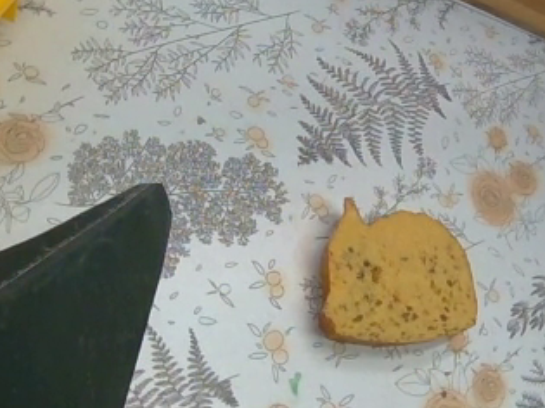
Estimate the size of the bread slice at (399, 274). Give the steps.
Real size ≈ 8.4 cm
Edge pixels: (397, 344), (402, 211)
Apparent size = √((402 − 397)² + (344 − 211)²) = 133 px
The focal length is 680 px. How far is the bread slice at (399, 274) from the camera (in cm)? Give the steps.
Depth = focal length × real size ÷ apparent size = 680 × 8.4 ÷ 133 = 42.9 cm
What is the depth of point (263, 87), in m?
0.466
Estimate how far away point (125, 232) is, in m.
0.126
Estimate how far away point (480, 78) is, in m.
0.579
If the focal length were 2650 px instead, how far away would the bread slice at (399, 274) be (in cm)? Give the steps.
Depth = focal length × real size ÷ apparent size = 2650 × 8.4 ÷ 133 = 167.4 cm
